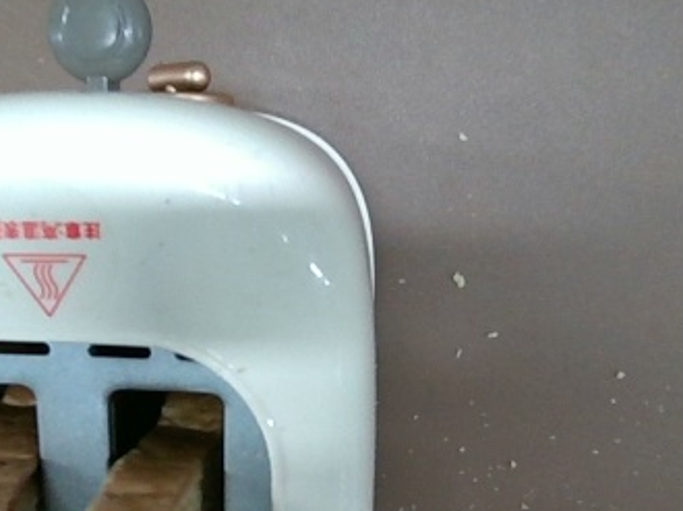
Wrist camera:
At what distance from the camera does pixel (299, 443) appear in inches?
6.5 inches
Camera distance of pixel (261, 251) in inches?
6.3 inches
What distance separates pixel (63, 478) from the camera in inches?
6.7 inches
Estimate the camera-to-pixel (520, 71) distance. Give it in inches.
12.4 inches
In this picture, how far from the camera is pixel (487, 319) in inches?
12.8 inches
